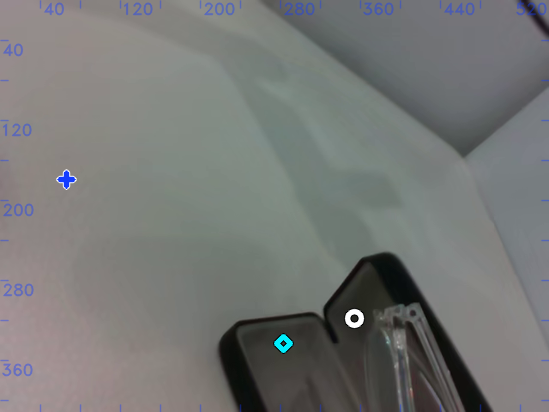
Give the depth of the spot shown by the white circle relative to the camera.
10.8 inches
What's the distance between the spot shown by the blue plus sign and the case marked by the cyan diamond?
5.5 inches
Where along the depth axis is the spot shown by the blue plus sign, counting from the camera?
10.4 inches
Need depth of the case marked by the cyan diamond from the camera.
10.9 inches
